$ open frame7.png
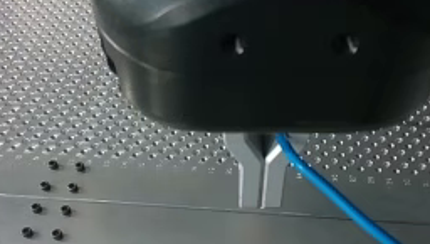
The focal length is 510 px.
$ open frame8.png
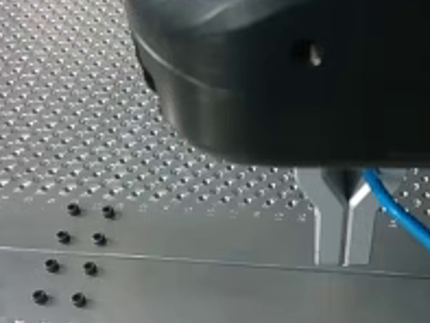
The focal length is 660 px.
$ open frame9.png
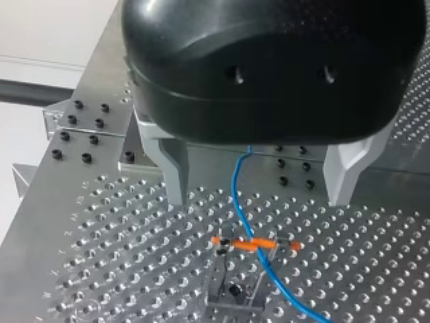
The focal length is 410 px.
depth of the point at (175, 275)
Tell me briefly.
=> 34.5 cm, roughly.
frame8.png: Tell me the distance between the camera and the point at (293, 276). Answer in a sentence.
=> Its depth is about 52.7 cm.
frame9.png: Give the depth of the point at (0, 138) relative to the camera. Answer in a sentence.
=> Its depth is about 142.5 cm.
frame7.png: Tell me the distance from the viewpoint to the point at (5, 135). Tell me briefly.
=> Close to 61.0 cm.
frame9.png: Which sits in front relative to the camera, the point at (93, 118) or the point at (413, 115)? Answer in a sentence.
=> That's the point at (93, 118).
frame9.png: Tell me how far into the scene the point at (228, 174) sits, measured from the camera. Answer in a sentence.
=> The camera is 44.7 cm from the point at (228, 174).
